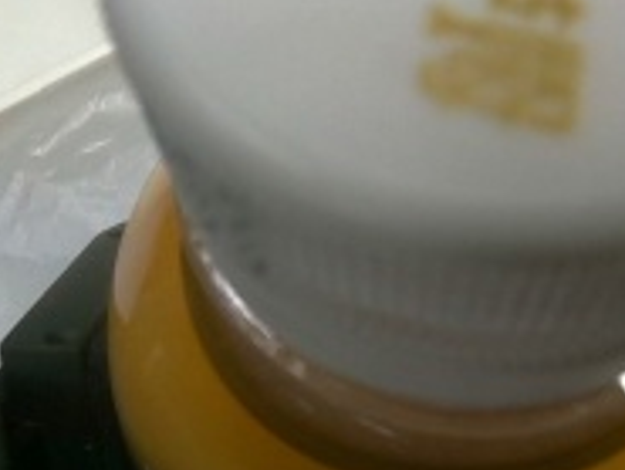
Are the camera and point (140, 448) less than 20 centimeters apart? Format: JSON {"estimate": true}
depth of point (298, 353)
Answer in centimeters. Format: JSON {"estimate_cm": 5.6}
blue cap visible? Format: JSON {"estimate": false}
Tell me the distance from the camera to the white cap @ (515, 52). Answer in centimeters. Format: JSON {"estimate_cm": 4.0}
